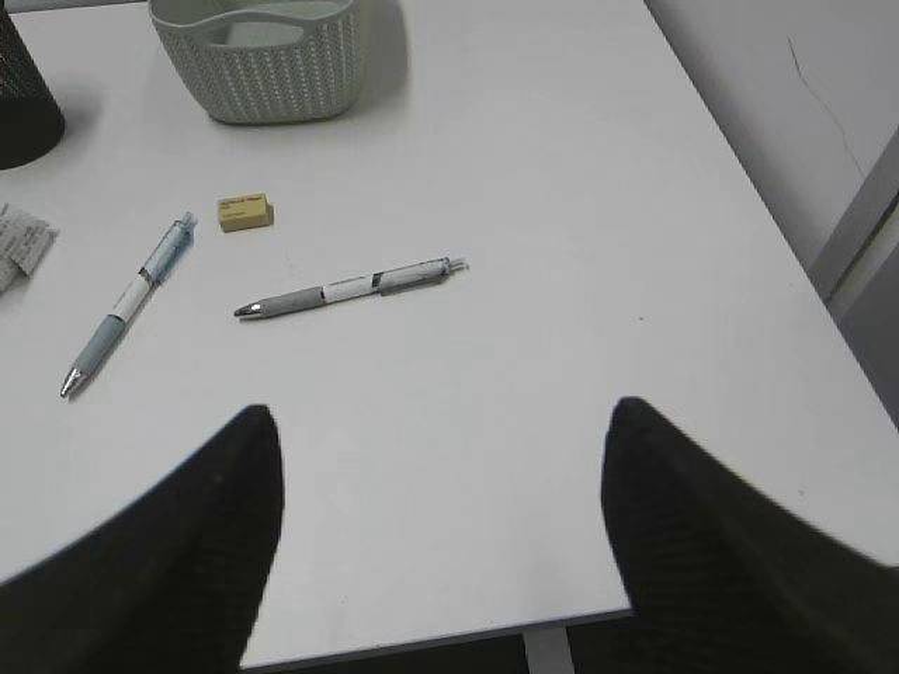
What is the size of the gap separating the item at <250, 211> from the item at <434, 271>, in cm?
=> 7.0 cm
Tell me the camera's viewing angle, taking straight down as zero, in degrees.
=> 35 degrees
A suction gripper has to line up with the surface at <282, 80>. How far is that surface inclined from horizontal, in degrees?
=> 81 degrees
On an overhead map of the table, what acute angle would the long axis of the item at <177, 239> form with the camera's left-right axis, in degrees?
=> 74 degrees
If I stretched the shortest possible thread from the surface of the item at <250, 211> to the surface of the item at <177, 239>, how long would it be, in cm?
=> 1.6 cm
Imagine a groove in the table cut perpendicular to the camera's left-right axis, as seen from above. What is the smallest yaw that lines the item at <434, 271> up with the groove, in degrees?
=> 74 degrees
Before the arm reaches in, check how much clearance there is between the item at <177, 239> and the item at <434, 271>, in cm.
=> 5.7 cm
